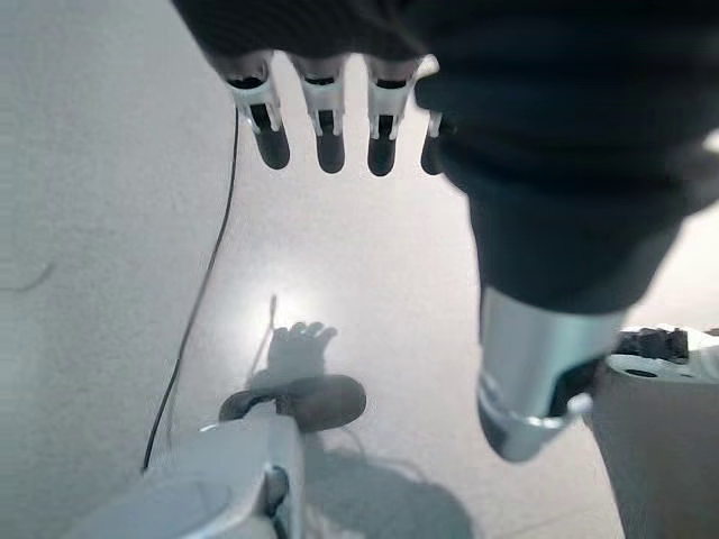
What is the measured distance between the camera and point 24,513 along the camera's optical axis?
1.342 ft

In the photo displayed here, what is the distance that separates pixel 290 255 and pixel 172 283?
7.04 inches

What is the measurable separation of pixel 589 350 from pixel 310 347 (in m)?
0.48

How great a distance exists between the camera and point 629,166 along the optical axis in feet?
0.20

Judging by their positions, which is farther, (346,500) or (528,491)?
(528,491)

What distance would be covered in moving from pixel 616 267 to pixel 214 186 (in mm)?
620

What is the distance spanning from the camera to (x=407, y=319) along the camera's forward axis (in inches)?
23.24

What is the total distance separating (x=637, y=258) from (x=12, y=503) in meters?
0.64

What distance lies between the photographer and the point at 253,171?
611mm

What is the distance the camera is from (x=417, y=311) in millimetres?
599

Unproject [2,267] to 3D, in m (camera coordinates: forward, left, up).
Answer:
(0.482, 0.504, 0.030)

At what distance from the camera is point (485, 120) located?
0.220 ft

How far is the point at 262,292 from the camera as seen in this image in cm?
55.1

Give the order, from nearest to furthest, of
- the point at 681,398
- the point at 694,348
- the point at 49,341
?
1. the point at 49,341
2. the point at 694,348
3. the point at 681,398

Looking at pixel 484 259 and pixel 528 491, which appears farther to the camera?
pixel 528 491

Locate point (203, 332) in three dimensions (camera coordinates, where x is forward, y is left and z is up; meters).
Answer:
(0.514, 0.239, -0.063)

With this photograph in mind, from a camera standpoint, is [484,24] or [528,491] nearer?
[484,24]

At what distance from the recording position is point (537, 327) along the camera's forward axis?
88 millimetres

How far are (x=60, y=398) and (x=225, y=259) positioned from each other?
274 mm

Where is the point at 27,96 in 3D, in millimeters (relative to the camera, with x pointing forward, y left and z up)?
(559, 549, 313)

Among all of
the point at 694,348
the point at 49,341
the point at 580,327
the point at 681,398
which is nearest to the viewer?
the point at 580,327

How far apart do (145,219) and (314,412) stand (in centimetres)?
39.3

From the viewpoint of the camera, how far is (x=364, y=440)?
51.8cm
